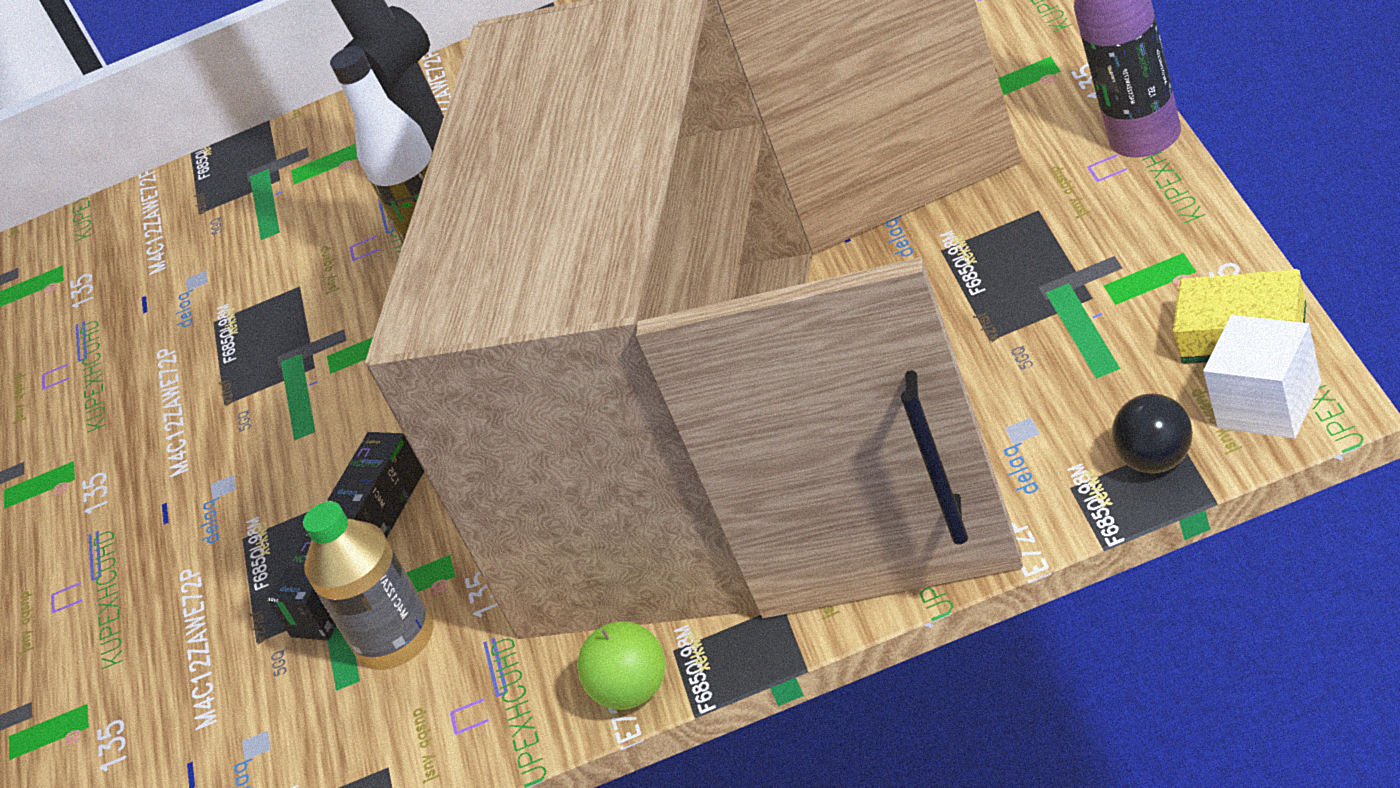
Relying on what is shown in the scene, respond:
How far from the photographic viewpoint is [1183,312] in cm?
184.8

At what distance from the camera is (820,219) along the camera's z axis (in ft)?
6.79

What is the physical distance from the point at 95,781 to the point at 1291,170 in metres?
1.80

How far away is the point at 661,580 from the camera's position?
71.05 inches

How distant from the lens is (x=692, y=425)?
1.68 metres

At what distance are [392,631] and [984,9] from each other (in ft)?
2.69

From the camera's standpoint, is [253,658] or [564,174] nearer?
[564,174]

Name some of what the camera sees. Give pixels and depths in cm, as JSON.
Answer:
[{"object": "ball", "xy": [1152, 433], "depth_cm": 175.1}, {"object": "block", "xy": [1262, 376], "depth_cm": 174.4}]

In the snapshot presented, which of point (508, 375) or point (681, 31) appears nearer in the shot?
point (508, 375)

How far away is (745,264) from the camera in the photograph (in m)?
2.10

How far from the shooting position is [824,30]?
196.2cm

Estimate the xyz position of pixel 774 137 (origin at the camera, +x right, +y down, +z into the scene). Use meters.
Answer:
(0.060, -0.205, 2.009)

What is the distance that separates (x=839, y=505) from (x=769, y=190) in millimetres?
401

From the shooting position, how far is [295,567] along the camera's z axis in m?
1.94

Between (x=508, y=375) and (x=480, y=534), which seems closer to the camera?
(x=508, y=375)

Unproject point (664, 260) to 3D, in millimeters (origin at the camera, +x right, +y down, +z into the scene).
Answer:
(-27, -101, 1904)

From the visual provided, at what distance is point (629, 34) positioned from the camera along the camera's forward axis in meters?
1.89

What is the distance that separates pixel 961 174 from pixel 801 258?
0.15 meters
